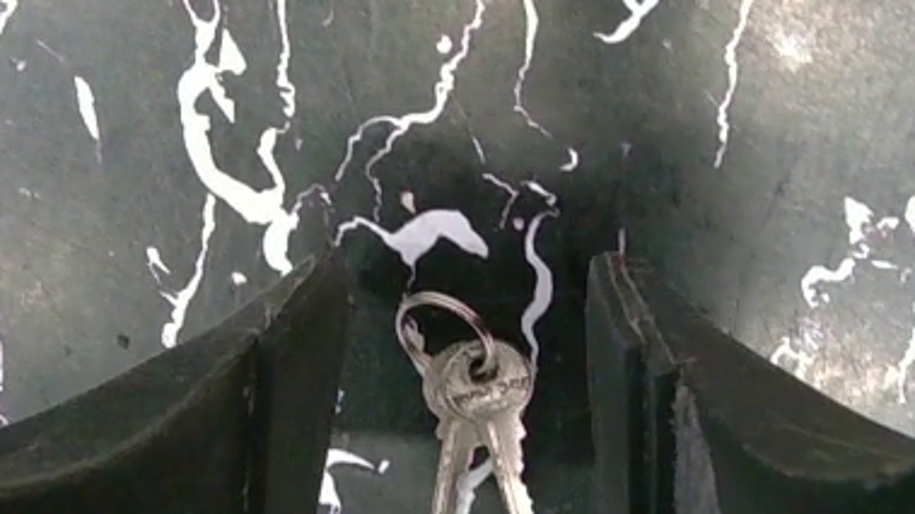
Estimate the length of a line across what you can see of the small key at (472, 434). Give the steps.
Actual span ≈ 1.4 cm
Edge pixels: (438, 434), (522, 434)
Span in the image = 522 − 438 = 84 px
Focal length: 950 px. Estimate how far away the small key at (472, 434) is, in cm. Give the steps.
Distance = focal length × actual span / span in the image = 950 × 1.4 / 84 = 15.8 cm
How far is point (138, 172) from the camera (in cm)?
15.8
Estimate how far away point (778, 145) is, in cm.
14.7
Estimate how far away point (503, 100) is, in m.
0.150
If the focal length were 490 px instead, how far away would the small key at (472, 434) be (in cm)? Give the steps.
Distance = focal length × actual span / span in the image = 490 × 1.4 / 84 = 8.2 cm
